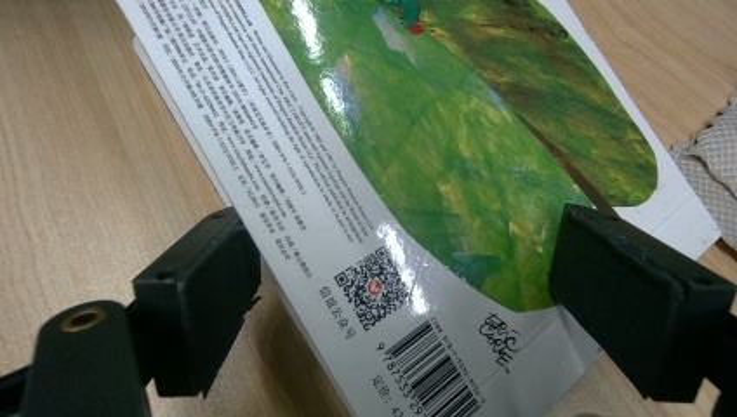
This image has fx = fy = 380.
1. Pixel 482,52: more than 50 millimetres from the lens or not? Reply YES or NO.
YES
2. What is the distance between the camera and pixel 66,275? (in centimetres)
Its depth is about 10.8 centimetres.
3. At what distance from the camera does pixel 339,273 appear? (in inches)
Somewhere near 3.5 inches.
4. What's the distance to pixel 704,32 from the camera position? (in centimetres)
Approximately 19.9 centimetres.
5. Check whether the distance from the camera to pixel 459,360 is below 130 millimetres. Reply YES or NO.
YES
